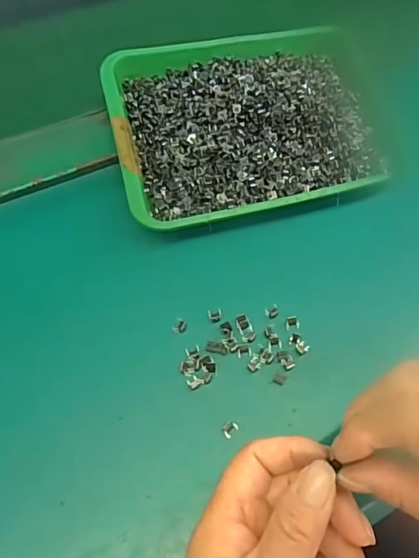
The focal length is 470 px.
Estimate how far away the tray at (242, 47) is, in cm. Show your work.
Edges: (104, 98), (343, 45)
Real span ≈ 19.2 cm
Apparent span = √((343 − 104)² + (98 − 45)²) = 245 px
Depth = focal length × real span ÷ apparent span = 470 × 19.2 ÷ 245 = 36.8 cm
